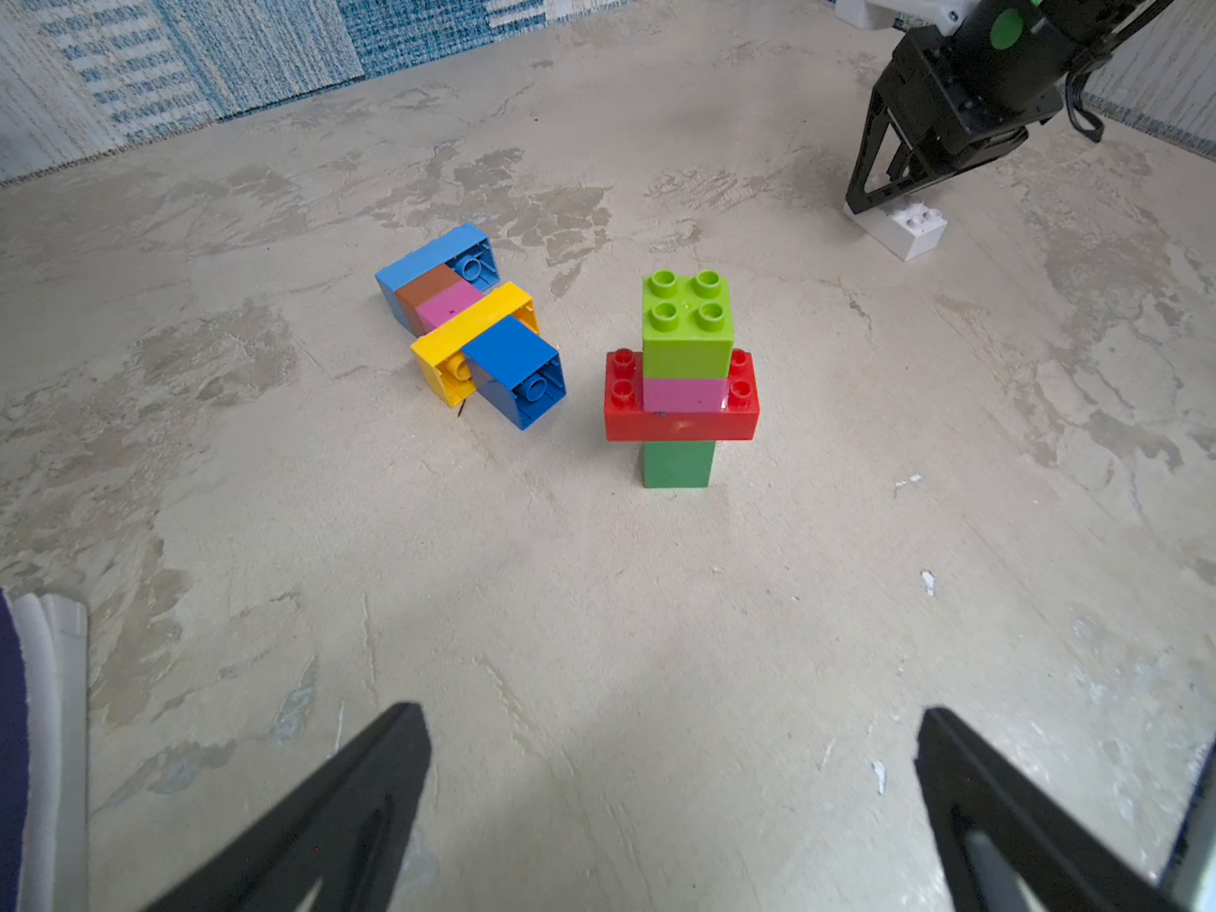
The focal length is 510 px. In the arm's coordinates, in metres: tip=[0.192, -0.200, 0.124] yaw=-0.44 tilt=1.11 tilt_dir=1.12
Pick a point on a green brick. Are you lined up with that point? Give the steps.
Green brick: at (683, 302)
Where the gripper would land if it went straight down: (670, 786)
Offset right in the image ≈ 0.002 m
Offset up in the image ≈ 0.126 m
Image right, in the arm's axes = (cos(yaw), sin(yaw)) = (cos(-0.44), sin(-0.44)) = (0.905, -0.426)
Image up, in the arm's axes = (-sin(yaw), cos(yaw)) = (0.426, 0.905)
Move = offset right · image right + offset up · image up = 0.002 · (0.905, -0.426) + 0.126 · (0.426, 0.905) = (0.055, 0.113) m
Target = tip + move = (0.192, -0.200) + (0.055, 0.113) = (0.247, -0.087) m
Length of the move = √(0.055² + 0.113²) = 0.126 m
Lined up (within 0.02 m)? 0.126 ≥ 0.02, so no
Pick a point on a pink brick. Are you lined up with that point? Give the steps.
Pink brick: at (460, 296)
Where the gripper would land if it went straight down: (670, 786)
Offset right in the image ≈ -0.113 m
Offset up in the image ≈ 0.202 m
Image right, in the arm's axes = (cos(yaw), sin(yaw)) = (cos(-0.44), sin(-0.44)) = (0.905, -0.426)
Image up, in the arm's axes = (-sin(yaw), cos(yaw)) = (0.426, 0.905)
Move = offset right · image right + offset up · image up = -0.113 · (0.905, -0.426) + 0.202 · (0.426, 0.905) = (-0.016, 0.231) m
Target = tip + move = (0.192, -0.200) + (-0.016, 0.231) = (0.176, 0.031) m
Length of the move = √((-0.016)² + 0.231²) = 0.232 m
Lined up (within 0.02 m)? 0.232 ≥ 0.02, so no
